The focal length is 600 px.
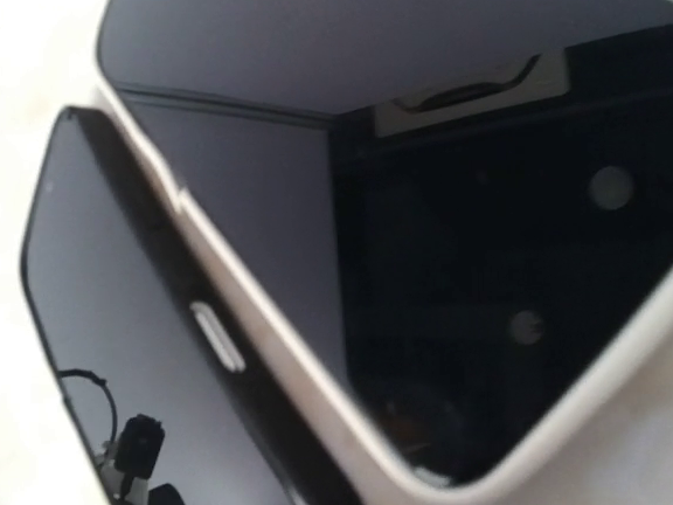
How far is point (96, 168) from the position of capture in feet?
0.491

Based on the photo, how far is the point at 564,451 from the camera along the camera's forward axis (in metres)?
0.078

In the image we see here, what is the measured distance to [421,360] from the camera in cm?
8.1

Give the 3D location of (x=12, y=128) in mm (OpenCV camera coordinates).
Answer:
(-144, -55, 243)

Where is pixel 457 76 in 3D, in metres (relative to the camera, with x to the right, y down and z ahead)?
(0.016, -0.023, 0.075)

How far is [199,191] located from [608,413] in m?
0.083

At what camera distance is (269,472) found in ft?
0.341

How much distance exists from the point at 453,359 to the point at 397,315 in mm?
11

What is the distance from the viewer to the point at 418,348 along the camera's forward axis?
81mm

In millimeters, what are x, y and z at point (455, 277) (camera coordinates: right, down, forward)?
(15, 3, 77)

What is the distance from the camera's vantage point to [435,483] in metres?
0.080

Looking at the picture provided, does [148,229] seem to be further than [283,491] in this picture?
Yes

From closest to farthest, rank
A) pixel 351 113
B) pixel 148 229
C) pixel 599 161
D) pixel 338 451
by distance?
pixel 599 161
pixel 351 113
pixel 338 451
pixel 148 229

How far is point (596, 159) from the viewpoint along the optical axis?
6.3 cm

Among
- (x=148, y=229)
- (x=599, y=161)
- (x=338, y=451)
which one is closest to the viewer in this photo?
(x=599, y=161)

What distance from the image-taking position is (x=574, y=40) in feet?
0.210

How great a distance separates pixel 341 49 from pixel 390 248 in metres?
0.032

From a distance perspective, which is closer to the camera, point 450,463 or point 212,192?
point 450,463

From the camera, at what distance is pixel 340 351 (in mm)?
91

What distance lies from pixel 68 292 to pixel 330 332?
107 millimetres

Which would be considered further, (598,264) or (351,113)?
(351,113)

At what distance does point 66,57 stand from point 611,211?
0.644ft
